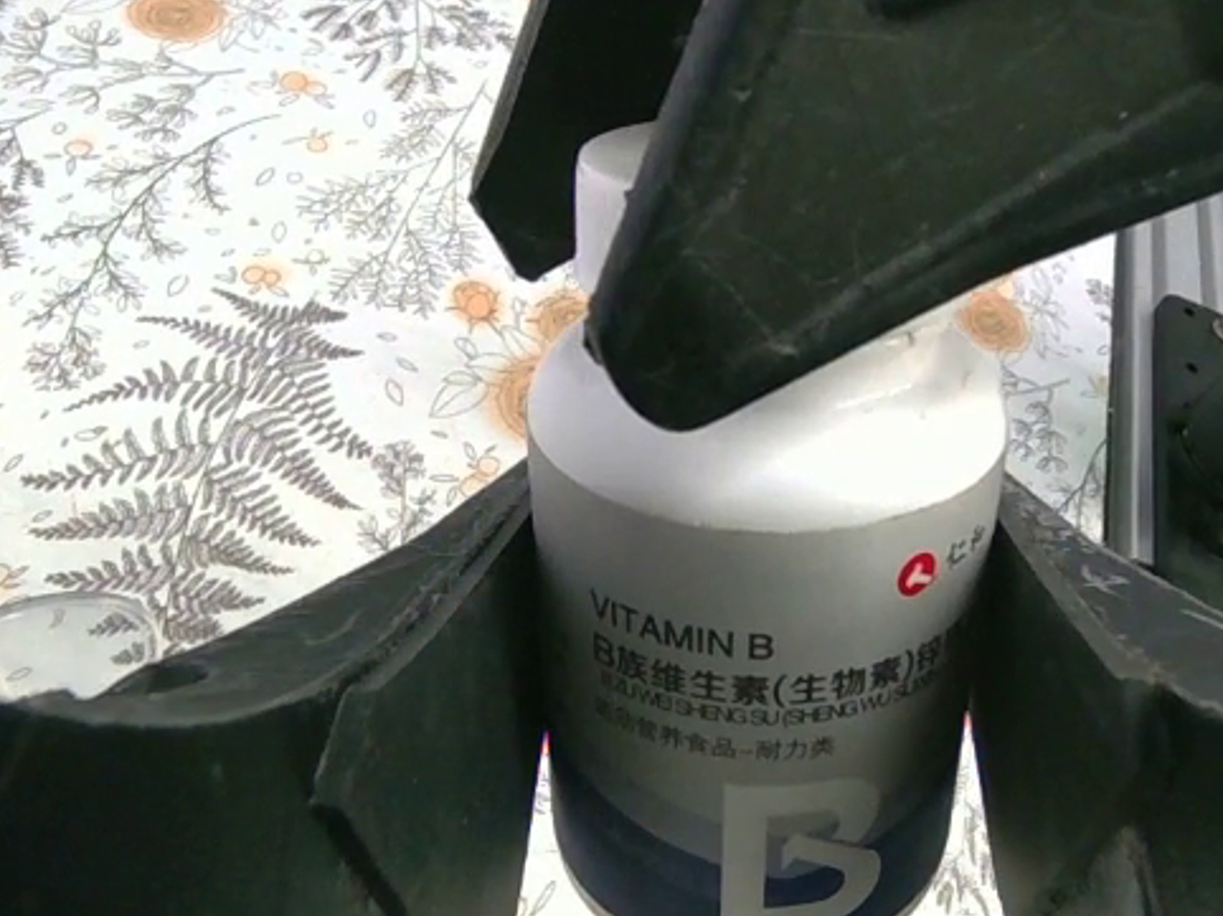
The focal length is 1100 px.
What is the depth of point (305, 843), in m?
0.066
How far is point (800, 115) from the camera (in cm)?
7.7
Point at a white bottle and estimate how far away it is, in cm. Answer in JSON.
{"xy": [765, 541], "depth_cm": 9.6}
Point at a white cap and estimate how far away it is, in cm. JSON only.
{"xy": [600, 161], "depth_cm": 9.8}
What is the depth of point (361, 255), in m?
0.442
